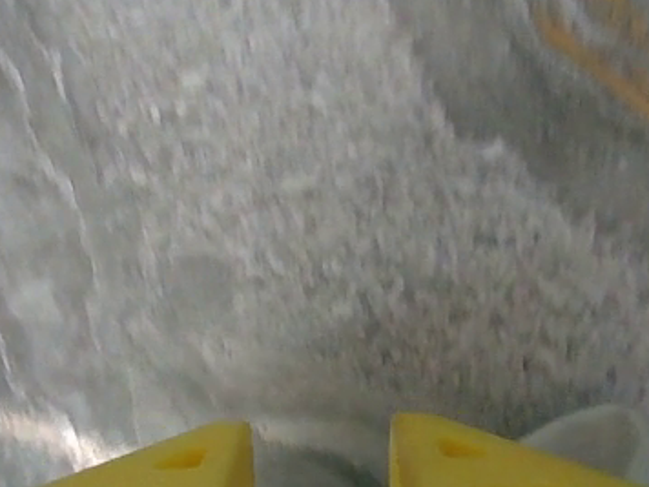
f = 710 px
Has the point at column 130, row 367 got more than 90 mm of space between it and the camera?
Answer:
yep
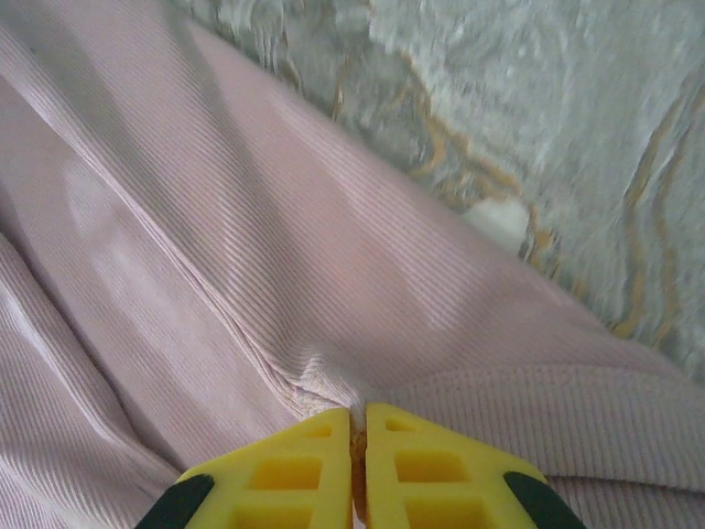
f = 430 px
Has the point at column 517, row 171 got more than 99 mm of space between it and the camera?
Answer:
yep
